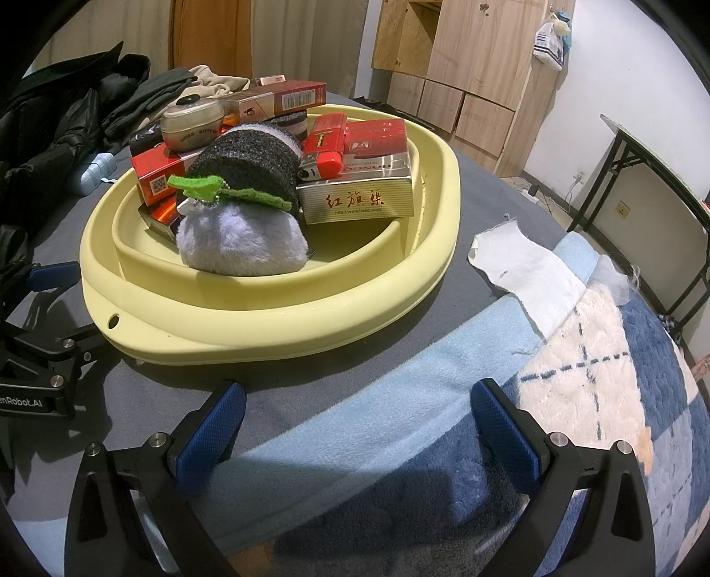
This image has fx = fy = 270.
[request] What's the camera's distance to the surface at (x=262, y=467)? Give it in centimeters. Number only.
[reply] 8.2
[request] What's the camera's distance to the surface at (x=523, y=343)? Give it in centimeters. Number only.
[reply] 12.3
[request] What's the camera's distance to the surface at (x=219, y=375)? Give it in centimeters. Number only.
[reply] 11.3
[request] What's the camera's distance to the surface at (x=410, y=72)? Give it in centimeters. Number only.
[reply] 147.3
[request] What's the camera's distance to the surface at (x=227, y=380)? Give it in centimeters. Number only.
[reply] 10.1
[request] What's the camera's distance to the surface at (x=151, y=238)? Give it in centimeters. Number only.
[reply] 15.7
